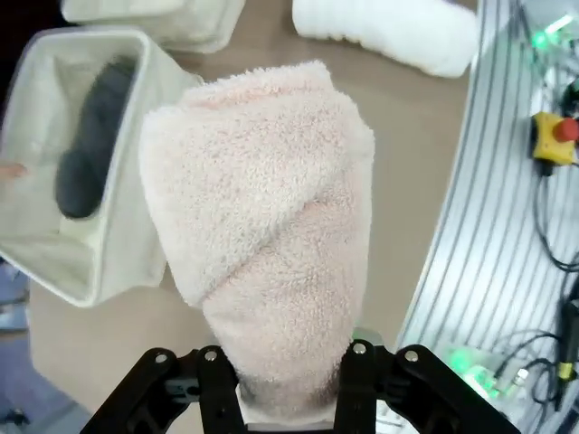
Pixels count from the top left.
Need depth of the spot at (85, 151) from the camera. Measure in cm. roughly 34.7 cm
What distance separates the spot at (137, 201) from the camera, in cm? roughly 31.1 cm
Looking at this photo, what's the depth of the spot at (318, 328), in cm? roughly 9.7 cm
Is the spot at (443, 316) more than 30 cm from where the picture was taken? yes
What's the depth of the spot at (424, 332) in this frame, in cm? roughly 49.7 cm
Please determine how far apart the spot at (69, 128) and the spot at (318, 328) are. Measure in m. roughly 0.481 m
